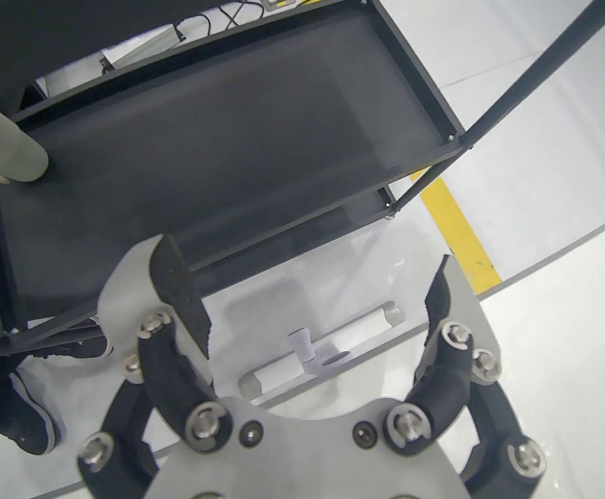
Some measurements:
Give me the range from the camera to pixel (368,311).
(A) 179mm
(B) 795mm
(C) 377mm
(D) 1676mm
(B)
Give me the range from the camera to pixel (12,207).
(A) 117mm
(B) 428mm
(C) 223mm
(B)
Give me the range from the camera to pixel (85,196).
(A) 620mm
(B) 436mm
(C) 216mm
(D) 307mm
(B)
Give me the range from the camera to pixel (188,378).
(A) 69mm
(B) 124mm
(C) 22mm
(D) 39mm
(A)
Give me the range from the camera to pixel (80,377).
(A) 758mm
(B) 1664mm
(A)
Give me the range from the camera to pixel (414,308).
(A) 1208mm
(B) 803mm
(B)
